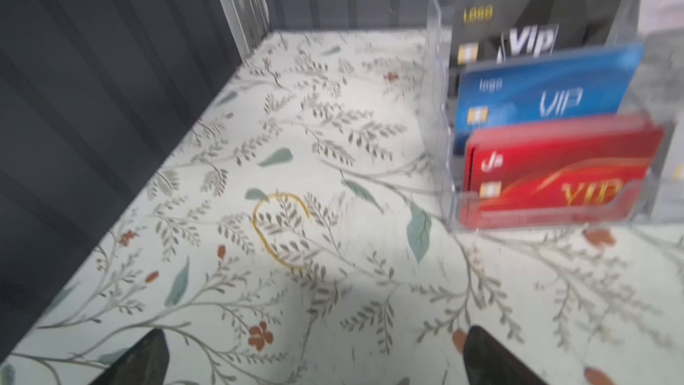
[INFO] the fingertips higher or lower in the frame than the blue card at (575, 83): Lower
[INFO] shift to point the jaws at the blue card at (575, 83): Right by 6 inches; up by 2 inches
